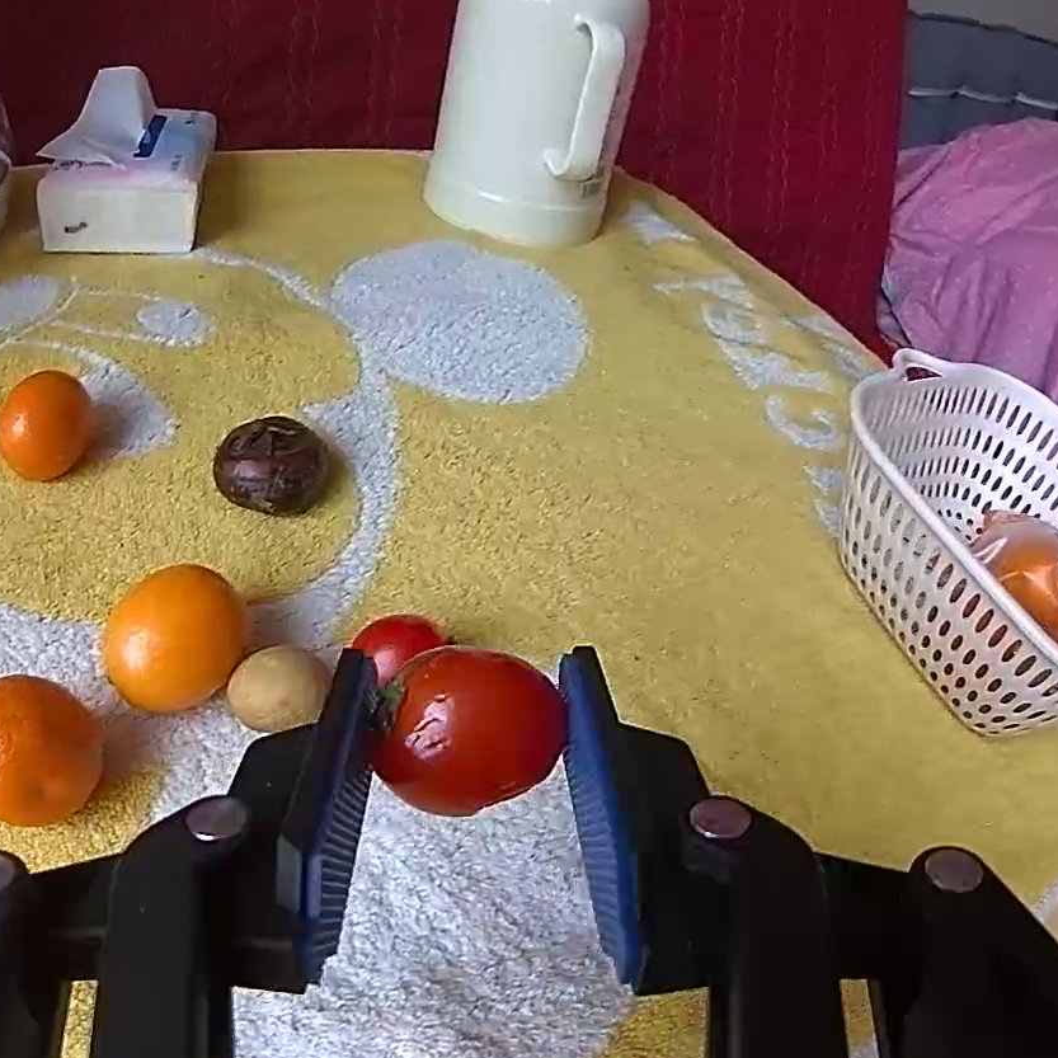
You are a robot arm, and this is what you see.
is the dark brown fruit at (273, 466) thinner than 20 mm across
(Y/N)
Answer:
N
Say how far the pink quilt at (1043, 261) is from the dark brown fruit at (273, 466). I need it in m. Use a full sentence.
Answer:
The Euclidean distance from the pink quilt at (1043, 261) to the dark brown fruit at (273, 466) measures 1.275 m.
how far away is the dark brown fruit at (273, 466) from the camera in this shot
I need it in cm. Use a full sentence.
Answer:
The depth of the dark brown fruit at (273, 466) is 26.3 cm.
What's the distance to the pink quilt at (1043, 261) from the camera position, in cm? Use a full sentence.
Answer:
Seen from the camera, the pink quilt at (1043, 261) lies at a depth of 97.8 cm.
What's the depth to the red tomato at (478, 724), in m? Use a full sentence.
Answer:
The red tomato at (478, 724) has a depth from the camera of 0.104 m.
